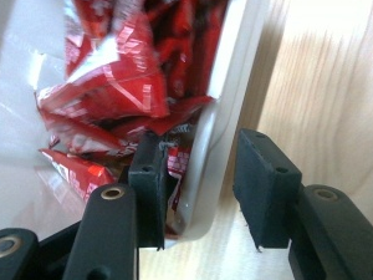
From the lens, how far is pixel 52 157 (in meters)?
0.172

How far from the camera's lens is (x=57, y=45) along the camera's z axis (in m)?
0.194

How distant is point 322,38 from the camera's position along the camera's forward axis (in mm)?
132

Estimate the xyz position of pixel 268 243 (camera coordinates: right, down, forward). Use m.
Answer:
(0.024, 0.031, 0.080)

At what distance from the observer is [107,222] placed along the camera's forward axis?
0.202 ft

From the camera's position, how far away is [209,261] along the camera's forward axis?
6.19 inches

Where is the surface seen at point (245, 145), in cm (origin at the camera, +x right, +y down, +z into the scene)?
(2.0, 0.2, 9.4)

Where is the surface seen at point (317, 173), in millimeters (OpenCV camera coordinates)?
(60, 15, 125)

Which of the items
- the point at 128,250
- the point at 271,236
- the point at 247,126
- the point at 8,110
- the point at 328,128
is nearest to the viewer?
the point at 128,250

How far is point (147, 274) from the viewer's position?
0.636 feet

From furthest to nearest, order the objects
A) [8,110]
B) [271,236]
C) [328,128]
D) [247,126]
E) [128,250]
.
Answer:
[8,110] → [247,126] → [328,128] → [271,236] → [128,250]

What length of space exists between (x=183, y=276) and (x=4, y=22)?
200 mm

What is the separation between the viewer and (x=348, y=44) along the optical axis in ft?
0.405

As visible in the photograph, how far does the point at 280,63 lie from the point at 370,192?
75mm

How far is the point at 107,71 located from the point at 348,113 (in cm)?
10.3

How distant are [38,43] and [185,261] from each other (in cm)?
17.9

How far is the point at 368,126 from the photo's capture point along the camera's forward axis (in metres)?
0.115

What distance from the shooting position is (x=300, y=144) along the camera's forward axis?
13.3cm

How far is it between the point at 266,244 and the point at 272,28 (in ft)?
0.396

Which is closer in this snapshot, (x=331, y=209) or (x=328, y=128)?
(x=331, y=209)

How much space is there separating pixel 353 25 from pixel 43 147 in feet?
0.661

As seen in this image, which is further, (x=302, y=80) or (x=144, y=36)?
(x=302, y=80)

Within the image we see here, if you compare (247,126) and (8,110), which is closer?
(247,126)
